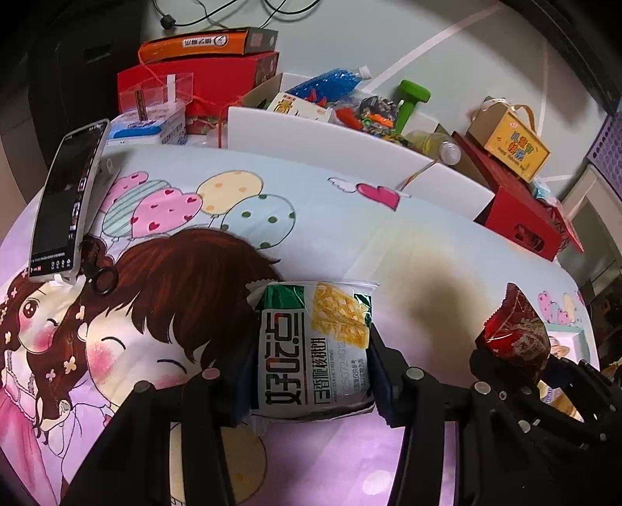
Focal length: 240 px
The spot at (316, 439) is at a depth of 4.4 inches.
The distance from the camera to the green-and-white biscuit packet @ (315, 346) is 3.8 inches.
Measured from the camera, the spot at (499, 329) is 3.5 inches away.
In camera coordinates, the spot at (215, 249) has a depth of 6.5 inches.
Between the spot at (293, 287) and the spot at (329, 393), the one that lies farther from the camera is the spot at (293, 287).
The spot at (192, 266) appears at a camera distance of 6.0 inches.
